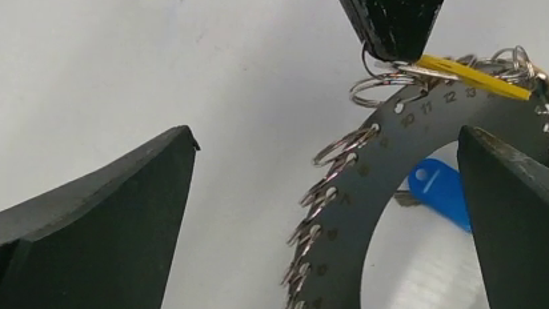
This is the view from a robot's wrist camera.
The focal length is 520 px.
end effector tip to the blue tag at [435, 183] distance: 12.7 centimeters
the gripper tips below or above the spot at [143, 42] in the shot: below
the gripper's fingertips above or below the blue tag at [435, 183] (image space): above
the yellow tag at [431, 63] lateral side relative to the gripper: right
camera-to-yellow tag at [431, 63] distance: 15.1 centimeters
